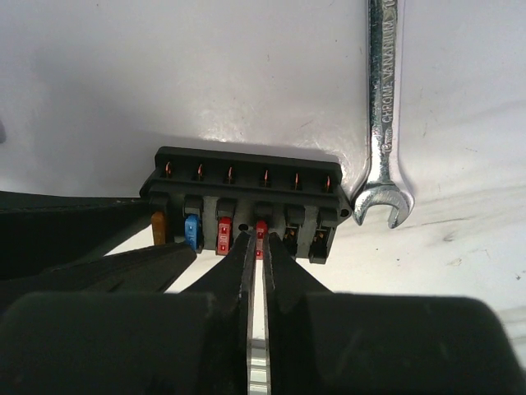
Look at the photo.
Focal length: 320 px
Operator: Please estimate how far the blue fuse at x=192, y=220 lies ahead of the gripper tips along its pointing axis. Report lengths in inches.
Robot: Around 0.3 in forward.
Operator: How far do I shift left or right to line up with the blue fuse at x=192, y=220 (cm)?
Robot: About 2.8 cm left, I think.
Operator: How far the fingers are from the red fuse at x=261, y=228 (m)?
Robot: About 0.006 m straight-line.
